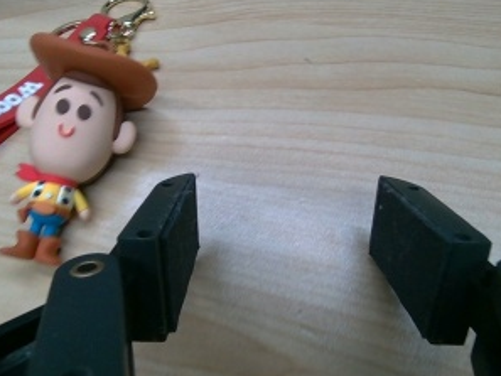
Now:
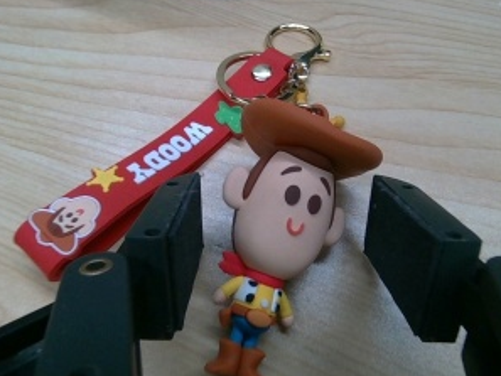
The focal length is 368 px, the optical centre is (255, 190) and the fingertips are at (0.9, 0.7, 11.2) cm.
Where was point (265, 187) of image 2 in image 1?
[44, 106]
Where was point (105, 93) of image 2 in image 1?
out of view
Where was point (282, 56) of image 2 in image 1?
[106, 19]
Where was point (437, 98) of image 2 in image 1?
[247, 32]
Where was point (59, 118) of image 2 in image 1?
out of view
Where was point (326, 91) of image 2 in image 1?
[150, 43]
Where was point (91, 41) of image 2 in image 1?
out of view
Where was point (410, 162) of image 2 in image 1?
[215, 85]
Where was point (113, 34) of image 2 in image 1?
out of view
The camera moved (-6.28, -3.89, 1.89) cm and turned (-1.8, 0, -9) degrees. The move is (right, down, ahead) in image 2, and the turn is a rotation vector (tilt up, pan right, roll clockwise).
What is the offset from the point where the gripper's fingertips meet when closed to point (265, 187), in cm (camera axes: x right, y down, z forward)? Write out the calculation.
Match in image 1: (44, 106)
Lens distortion: small
Without the rotation = (44, 106) rotated by (1.8, 0, 9) degrees = (59, 61)
Parallax in x = 59 - 265 = -206 px
Pixels from centre = 59 - 255 = -196 px
Depth = (focal length * move right - pixels from centre * move ahead) / parallax = (368 * (-6.28) - (-196) * 1.89) / (-206) = (-2311.04 - (-370.44)) / (-206) = -1940.6 / (-206) = 9.4 cm
Right of the camera = (x - centre x) * depth / focal length = (265 - 255) * 9.4 / 368 = 0.3 cm
Down from the camera = (y - centre y) * depth / focal length = (187 - 190) * 9.4 / 368 = -0.1 cm
From the fingertips = (right, down, depth) - fingertips = (0.3, -0.1, 9.4) - (0.9, 0.7, 11.2) = (-0.6, -0.8, -1.8) cm
Would the fingertips close on that exact spot? maybe
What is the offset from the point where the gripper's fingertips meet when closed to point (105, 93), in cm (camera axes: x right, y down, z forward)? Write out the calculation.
Match in image 1: out of view, so can't triangulate
Estimated depth ~ 13.8 cm
Right of the camera = (x - centre x) * depth / focal length = (105 - 255) * 13.8 / 368 = -5.6 cm
Down from the camera = (y - centre y) * depth / focal length = (93 - 190) * 13.8 / 368 = -3.6 cm
From the fingertips = (right, down, depth) - fingertips = (-5.6, -3.6, 13.8) - (0.9, 0.7, 11.2) = (-6.5, -4.3, 2.6) cm
Would the fingertips close on that exact spot? no
